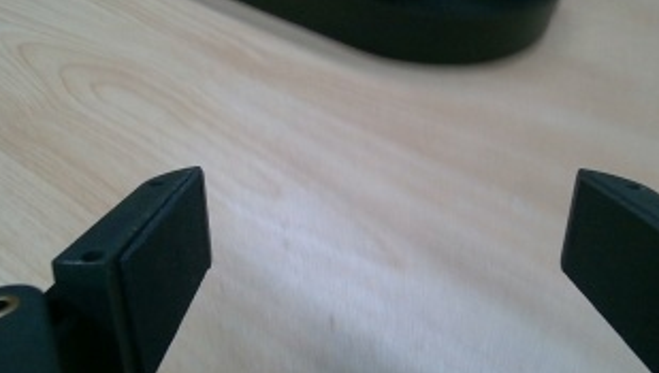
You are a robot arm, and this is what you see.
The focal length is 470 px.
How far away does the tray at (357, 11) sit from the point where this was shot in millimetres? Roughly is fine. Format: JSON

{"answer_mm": 213}

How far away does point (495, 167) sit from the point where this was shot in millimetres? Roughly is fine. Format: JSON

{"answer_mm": 182}

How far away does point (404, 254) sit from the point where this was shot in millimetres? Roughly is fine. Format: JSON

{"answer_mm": 153}

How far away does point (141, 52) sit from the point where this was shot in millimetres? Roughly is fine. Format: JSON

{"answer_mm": 222}

